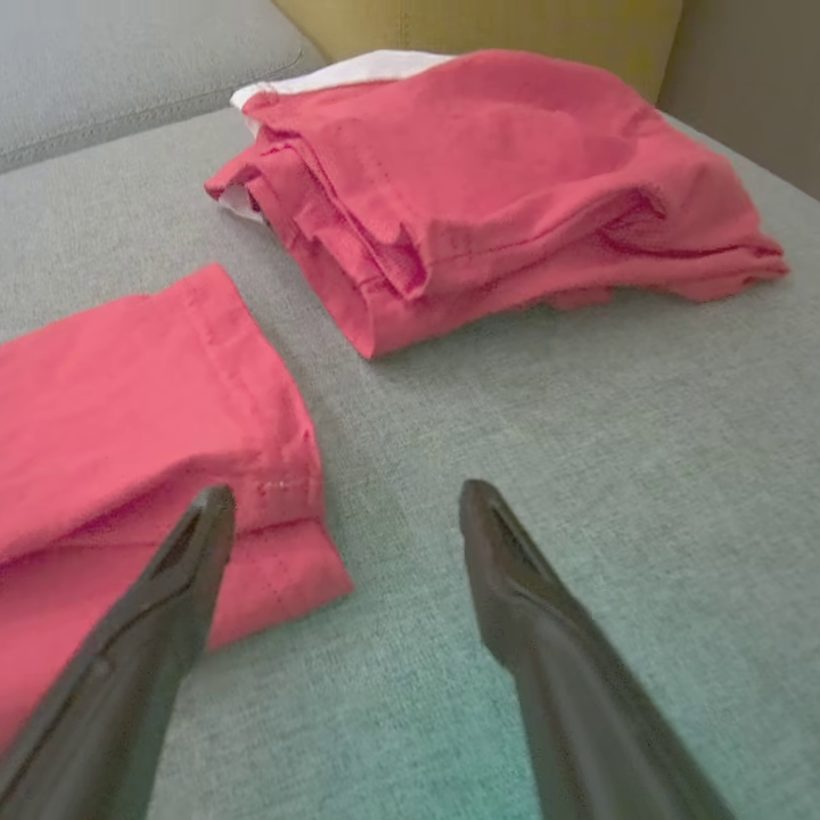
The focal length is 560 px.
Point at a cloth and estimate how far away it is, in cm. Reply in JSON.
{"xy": [476, 189], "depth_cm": 17.3}
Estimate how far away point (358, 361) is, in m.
0.182
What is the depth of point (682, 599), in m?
0.134
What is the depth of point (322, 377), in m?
0.180
